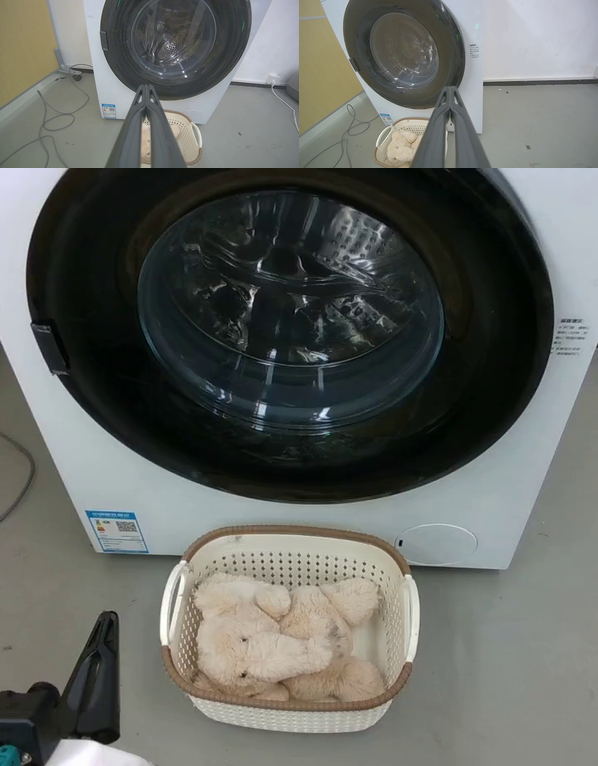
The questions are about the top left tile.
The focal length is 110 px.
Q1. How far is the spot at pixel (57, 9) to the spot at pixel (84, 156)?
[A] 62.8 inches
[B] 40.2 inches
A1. [B]

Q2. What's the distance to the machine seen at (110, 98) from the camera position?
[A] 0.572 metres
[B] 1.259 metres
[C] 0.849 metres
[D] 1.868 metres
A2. [A]

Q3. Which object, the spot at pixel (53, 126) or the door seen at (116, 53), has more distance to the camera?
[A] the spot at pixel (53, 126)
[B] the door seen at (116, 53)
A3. [A]

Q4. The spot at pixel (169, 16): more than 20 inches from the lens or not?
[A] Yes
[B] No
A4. [B]

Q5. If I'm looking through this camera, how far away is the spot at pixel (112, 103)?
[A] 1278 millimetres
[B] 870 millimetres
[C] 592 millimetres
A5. [C]

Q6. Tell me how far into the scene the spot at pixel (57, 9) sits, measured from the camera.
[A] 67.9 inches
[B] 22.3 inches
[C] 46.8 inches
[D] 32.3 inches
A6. [D]

